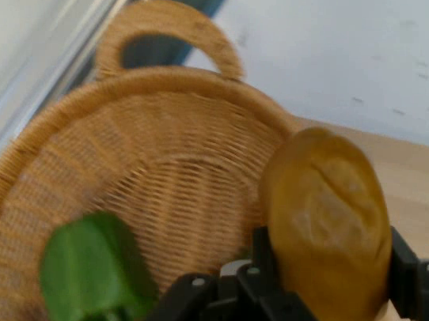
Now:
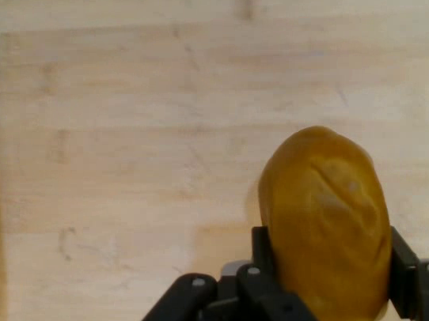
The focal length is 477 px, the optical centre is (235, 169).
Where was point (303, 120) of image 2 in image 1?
out of view
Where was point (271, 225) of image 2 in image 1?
moved
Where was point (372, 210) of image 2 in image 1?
moved
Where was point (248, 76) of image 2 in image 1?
out of view
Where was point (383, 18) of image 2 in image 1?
out of view
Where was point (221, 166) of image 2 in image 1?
out of view
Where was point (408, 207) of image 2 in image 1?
out of view
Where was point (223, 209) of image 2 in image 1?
out of view
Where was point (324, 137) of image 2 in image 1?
moved
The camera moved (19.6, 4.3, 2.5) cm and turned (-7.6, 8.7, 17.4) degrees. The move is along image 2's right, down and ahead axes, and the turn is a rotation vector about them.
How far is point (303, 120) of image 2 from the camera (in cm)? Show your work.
Same point in image 1: out of view, so can't triangulate
Estimated depth ≈ 31.4 cm
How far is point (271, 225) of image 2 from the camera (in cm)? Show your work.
Same point in image 1: it moved, so can't triangulate
Estimated depth ≈ 16.4 cm
